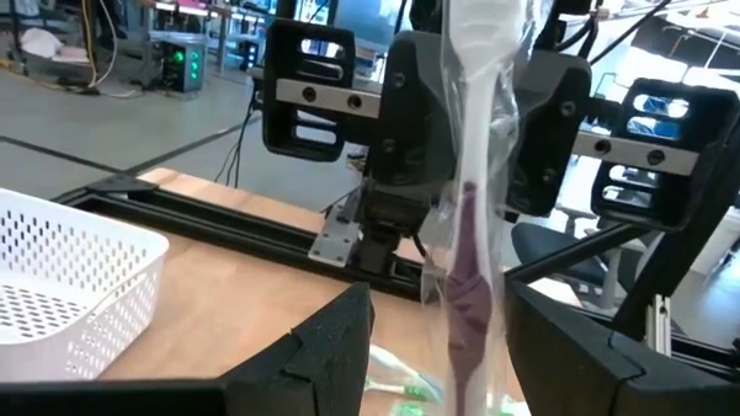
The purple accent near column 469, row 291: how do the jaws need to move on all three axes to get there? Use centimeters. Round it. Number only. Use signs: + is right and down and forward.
1, -1, -2
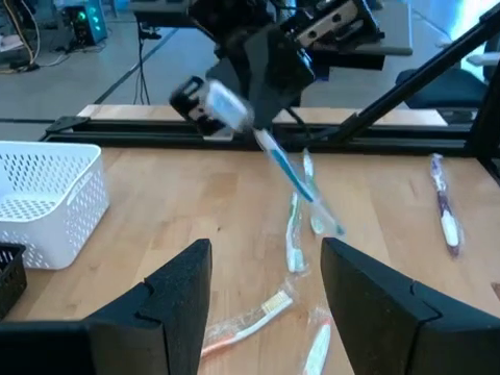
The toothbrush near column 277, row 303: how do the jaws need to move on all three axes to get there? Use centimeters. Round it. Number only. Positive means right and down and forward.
3, 16, 18
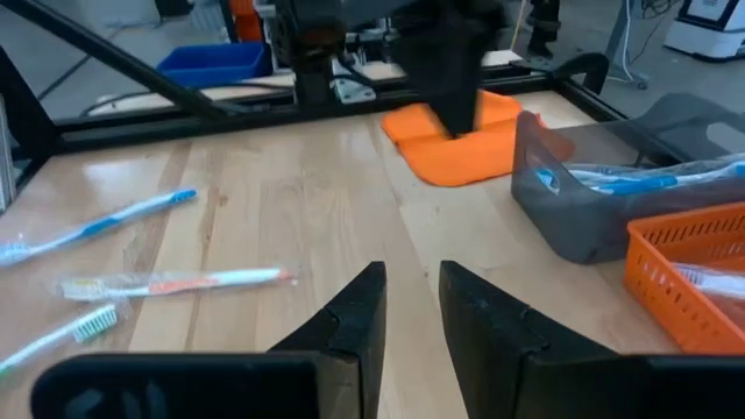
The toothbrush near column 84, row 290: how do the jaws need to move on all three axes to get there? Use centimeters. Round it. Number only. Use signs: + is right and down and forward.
-25, 12, 17
